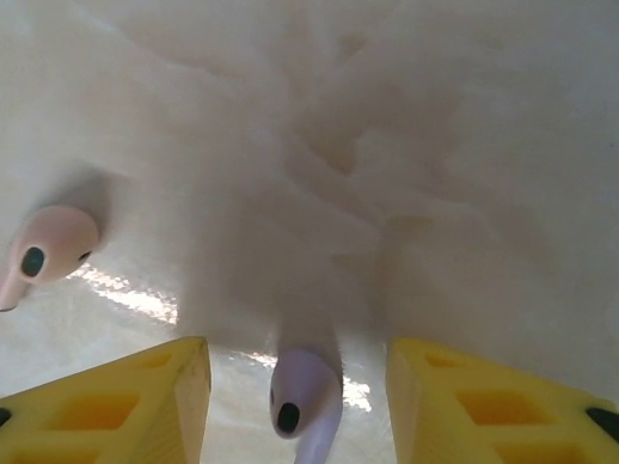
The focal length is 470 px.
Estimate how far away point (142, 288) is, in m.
0.100
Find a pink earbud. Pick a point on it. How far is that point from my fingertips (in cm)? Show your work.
Where the fingertips would meet: at (298, 359), depth ≈ 9.3 cm
Pink earbud: at (44, 249), depth ≈ 8.3 cm
Forward = object depth - fingertip depth = 8.3 - 9.3 = -1.0 cm
Right of the fingertips ≈ -4.5 cm
Down from the fingertips ≈ -2.3 cm
Total distance = sqrt(forward^2 + right^2 + down^2) = sqrt((-1.0)^2 + (-4.5)^2 + (-2.3)^2) = 5.2 cm
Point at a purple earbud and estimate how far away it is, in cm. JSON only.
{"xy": [305, 392], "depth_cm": 8.6}
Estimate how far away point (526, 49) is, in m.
0.080
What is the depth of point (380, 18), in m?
0.082
